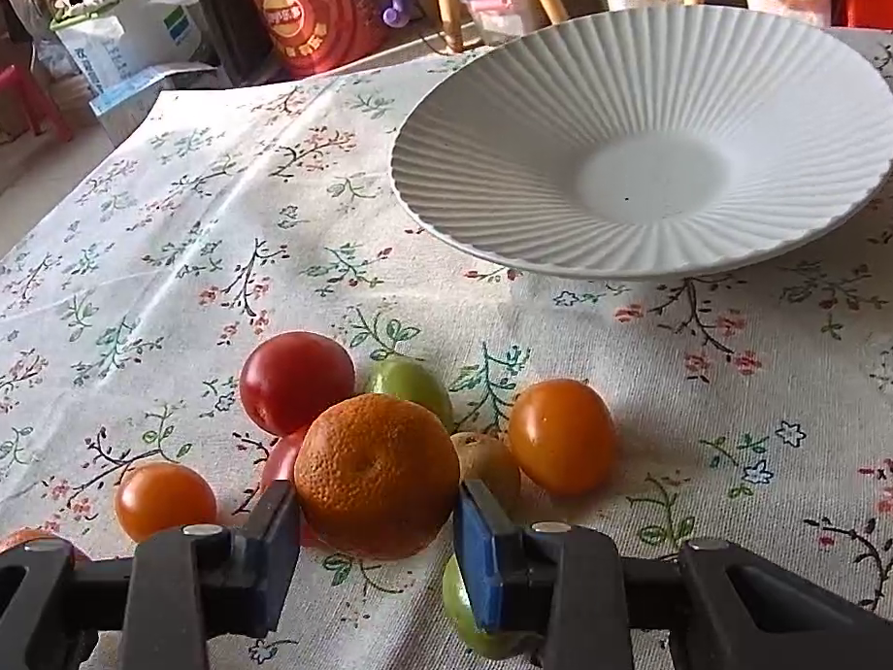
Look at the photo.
Operator: Who's farther from the camera here, the smaller orange fruit near (561, 434) or the white ribbed plate near (652, 141)?
Robot: the white ribbed plate
Operator: Determine whether the smaller orange fruit near (561, 434) is narrower than 4 centimetres.
Robot: yes
